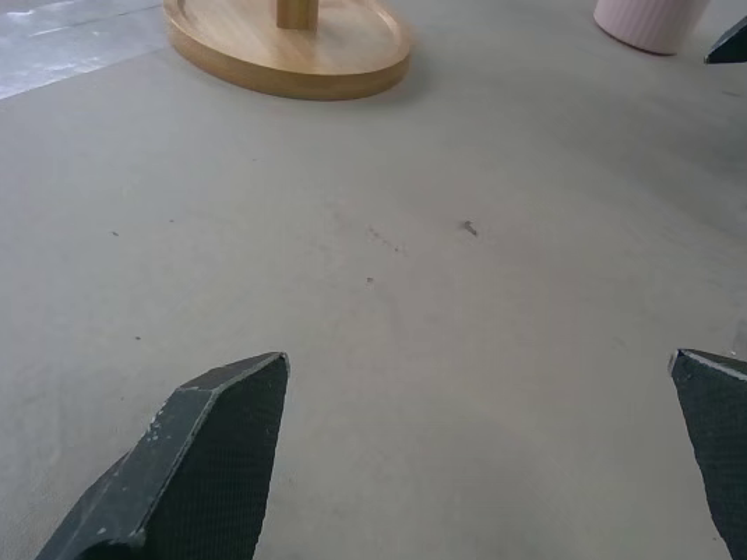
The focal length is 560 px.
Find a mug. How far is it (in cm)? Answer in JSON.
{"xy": [652, 21], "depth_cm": 36.8}
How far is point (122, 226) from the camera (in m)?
0.17
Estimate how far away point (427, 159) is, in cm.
23.3
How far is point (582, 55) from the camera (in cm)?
34.9
